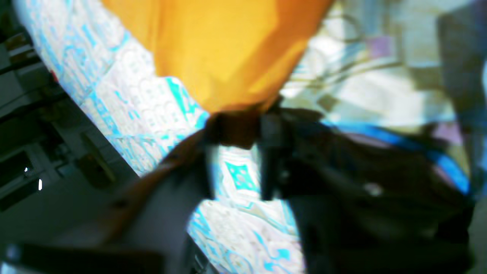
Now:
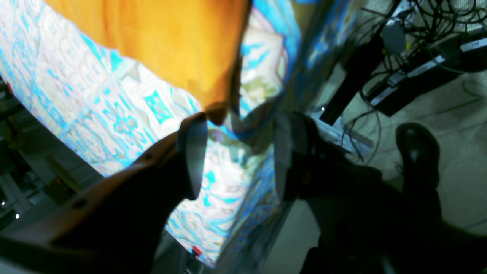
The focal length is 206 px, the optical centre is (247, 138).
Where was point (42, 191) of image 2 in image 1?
[73, 164]
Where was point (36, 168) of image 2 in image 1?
[69, 141]
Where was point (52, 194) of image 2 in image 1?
[82, 169]
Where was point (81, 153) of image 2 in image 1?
[126, 158]
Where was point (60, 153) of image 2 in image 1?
[92, 130]
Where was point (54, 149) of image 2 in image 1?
[87, 126]
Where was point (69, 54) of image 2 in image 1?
[148, 95]
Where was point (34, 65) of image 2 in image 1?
[100, 82]
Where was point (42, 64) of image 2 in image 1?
[111, 85]
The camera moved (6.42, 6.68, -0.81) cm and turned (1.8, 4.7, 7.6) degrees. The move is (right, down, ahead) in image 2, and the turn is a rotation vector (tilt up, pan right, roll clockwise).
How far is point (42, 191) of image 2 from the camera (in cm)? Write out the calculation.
Same point in image 1: (73, 164)
Lens distortion: small
Corrected for the turn = (73, 164) rotated by (-1.8, -4.7, -7.6) degrees = (47, 199)
Disparity in y = 199 - 191 = 8 px, too small to triangulate
Depth by eye ≈ 218.6 cm
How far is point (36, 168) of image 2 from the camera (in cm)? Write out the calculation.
Same point in image 1: (69, 141)
Lens distortion: small
Corrected for the turn = (69, 141) rotated by (-1.8, -4.7, -7.6) degrees = (39, 175)
Disparity in y = 175 - 168 = 7 px, too small to triangulate
Depth by eye ≈ 208.3 cm
